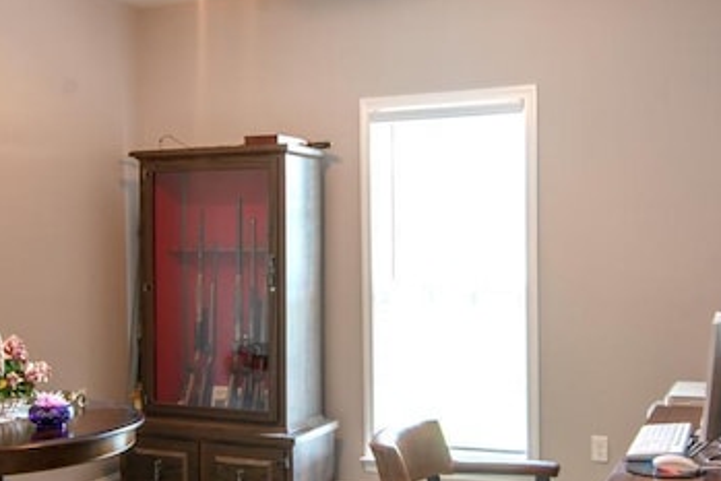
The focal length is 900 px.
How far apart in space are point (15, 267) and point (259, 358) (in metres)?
1.22

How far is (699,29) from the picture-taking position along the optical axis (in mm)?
3981

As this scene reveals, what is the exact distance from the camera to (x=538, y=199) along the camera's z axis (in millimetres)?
4236

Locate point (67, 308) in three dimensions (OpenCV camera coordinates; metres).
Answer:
(-1.48, 0.34, 4.55)

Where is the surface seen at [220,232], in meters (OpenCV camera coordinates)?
(-0.71, -0.04, 4.55)

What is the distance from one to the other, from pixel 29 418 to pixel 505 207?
2.40 m

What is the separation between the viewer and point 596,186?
163 inches

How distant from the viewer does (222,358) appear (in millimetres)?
4502

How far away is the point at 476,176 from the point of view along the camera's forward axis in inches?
175

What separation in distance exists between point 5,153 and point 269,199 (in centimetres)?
123

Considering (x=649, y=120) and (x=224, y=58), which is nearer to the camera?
(x=649, y=120)

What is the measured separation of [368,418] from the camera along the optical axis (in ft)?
15.0

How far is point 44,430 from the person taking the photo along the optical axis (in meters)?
2.91

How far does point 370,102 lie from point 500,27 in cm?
73

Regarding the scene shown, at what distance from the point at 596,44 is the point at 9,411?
2922mm

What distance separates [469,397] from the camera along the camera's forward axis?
448 cm

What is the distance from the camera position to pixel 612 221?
411cm

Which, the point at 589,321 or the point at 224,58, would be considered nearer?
the point at 589,321

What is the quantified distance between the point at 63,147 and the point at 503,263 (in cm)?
226

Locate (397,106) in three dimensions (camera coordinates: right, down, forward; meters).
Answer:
(0.19, -0.67, 4.52)
